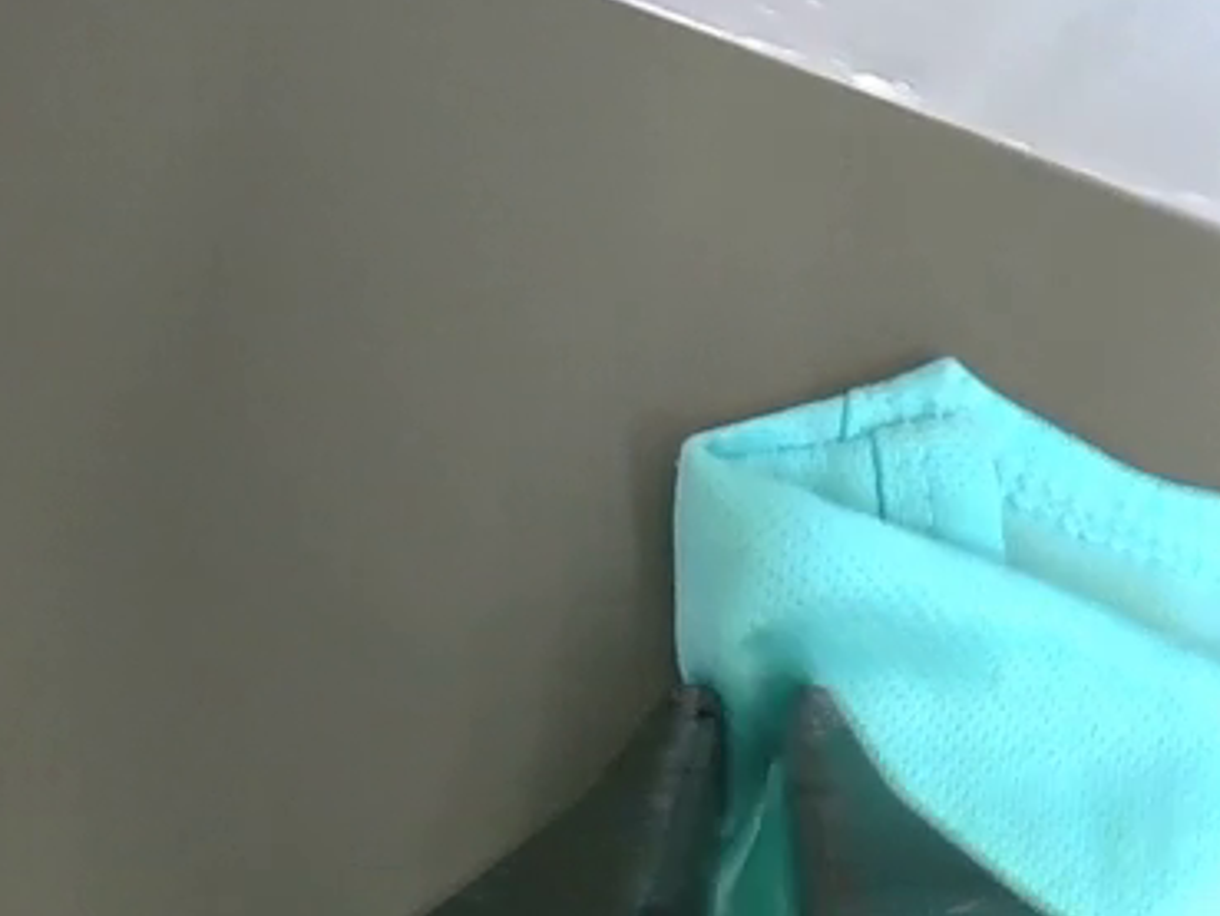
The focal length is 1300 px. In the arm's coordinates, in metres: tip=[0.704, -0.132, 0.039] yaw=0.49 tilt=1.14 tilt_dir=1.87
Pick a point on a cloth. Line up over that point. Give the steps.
Cloth: pixel (1112, 669)
Spot straight below the gripper: (745, 720)
Offset right in the picture ≈ 0.042 m
Offset up in the picture ≈ 0.006 m
Picture right, in the arm's axes = (cos(yaw), sin(yaw)) = (cos(0.49), sin(0.49)) = (0.882, 0.471)
Picture up, in the arm's axes = (-sin(yaw), cos(yaw)) = (-0.471, 0.882)
Move = offset right × picture right + offset up × picture up = 0.042 × (0.882, 0.471) + 0.006 × (-0.471, 0.882) = (0.034, 0.025) m
Goal = tip + move = (0.704, -0.132) + (0.034, 0.025) = (0.738, -0.107) m
Distance to move = √(0.034² + 0.025²) = 0.042 m
Lined up before the move (within 0.02 m)? 0.042 ≥ 0.02, so no
